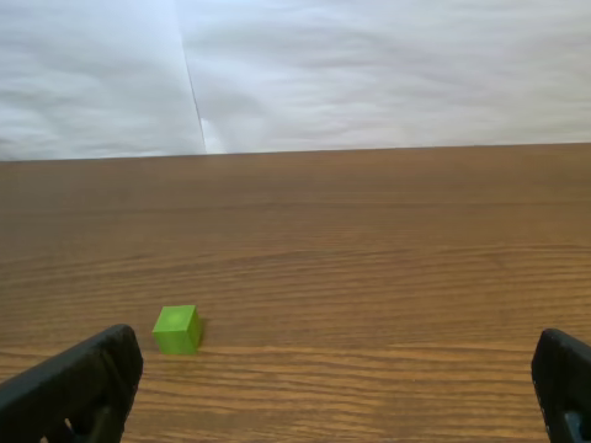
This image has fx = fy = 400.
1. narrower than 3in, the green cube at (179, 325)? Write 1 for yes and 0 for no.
1
